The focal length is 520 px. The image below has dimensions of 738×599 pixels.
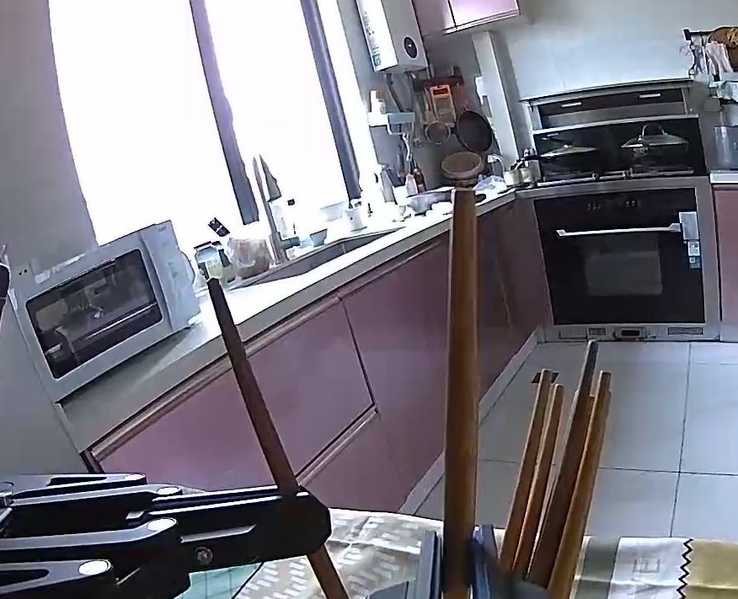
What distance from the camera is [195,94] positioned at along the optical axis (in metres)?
1.828

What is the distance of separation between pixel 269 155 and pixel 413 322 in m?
1.068

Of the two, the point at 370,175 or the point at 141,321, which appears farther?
the point at 370,175

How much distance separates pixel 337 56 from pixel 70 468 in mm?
2317

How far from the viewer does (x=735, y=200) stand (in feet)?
5.887

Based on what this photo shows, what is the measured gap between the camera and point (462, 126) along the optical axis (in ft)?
9.344

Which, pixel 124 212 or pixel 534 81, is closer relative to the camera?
pixel 124 212

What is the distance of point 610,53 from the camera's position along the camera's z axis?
92.59 inches

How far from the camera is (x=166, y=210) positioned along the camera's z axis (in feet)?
5.569

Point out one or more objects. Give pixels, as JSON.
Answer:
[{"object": "large window", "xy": [196, 98]}]

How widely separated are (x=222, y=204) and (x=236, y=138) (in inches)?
11.25

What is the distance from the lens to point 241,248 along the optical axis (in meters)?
1.694

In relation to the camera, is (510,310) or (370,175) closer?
(510,310)

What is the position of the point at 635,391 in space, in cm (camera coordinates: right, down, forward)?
(105.5, 33.4, 184.1)

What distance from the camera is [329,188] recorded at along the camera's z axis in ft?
8.183

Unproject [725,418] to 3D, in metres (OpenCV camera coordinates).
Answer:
(1.254, 0.366, 1.481)

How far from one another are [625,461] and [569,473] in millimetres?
1545

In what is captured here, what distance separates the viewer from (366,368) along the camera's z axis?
54.48 inches
